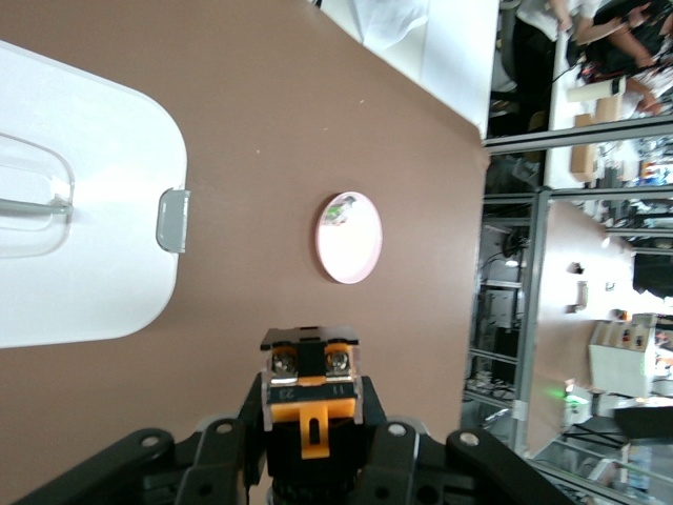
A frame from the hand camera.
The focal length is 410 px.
Tell me if the spot at 370,41 is nearer to the camera than 40 inches.
Answer: Yes
How far is it from the spot at 313,113 over to the spot at 525,197? Answer in inches. Roughly is fine. Answer in a sentence.
Answer: I'd say 57 inches.
Is it the spot at 73,249 or the spot at 525,197 that's closer to the camera? Tell me briefly.
Answer: The spot at 73,249, it seems.
Depth of the spot at 586,106 from the viewer? Answer in inches. Roughly is fine. Answer in a sentence.
Answer: It's 82 inches away.
Work out whether the spot at 313,113 or the spot at 49,64 is the more distant one. Answer in a sentence.
Answer: The spot at 313,113 is farther.
what is distance of the spot at 450,248 to the camera
Answer in inches. Roughly is fine. Tell me briefly.
Answer: Roughly 45 inches from the viewpoint.
